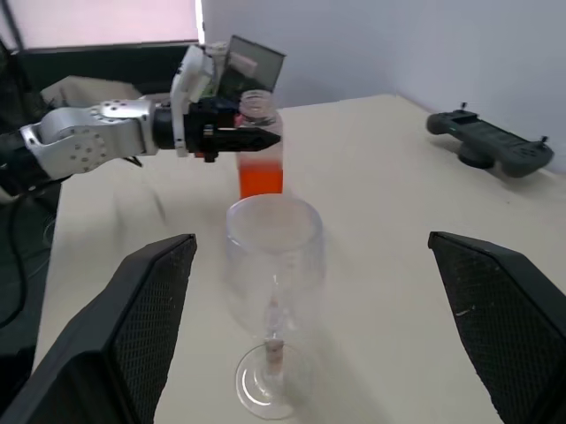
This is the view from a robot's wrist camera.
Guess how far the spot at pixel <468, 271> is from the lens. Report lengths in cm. 8.5 cm
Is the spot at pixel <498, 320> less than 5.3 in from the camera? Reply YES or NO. YES
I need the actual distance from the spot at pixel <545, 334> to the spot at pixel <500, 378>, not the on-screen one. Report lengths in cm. 1.7 cm
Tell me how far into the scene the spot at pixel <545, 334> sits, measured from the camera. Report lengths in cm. 6.1 cm
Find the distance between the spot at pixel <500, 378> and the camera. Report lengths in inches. 2.8 in
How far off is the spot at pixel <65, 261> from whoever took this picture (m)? 0.412 m
